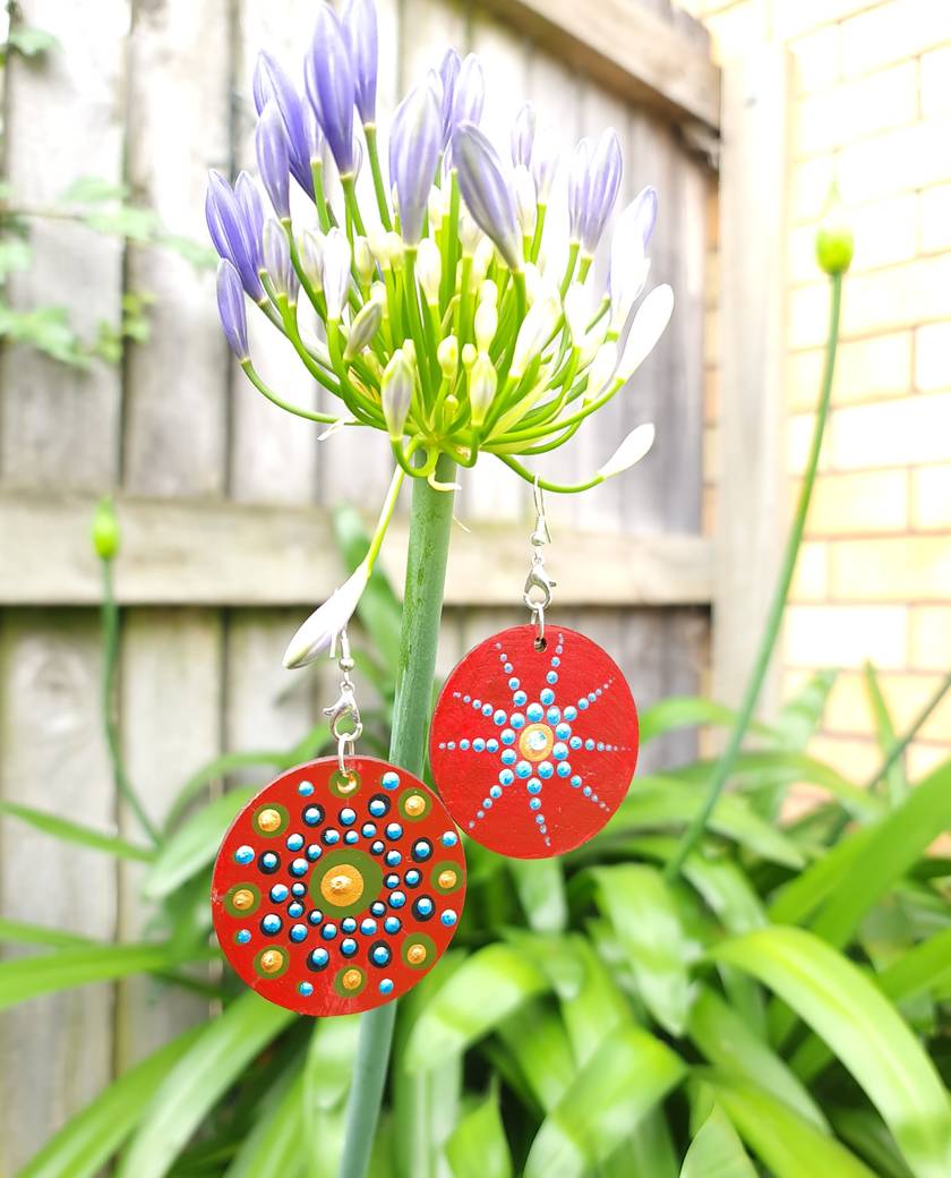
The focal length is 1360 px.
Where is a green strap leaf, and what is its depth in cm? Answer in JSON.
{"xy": [650, 939], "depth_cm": 53.4}
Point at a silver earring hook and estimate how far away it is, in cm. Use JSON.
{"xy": [344, 703], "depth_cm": 29.2}
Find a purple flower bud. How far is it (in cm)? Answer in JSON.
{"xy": [414, 156], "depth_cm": 27.2}
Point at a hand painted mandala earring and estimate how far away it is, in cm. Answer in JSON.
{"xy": [339, 879], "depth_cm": 29.6}
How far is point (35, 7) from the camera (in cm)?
61.3
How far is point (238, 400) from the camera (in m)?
0.698
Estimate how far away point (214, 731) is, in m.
0.699
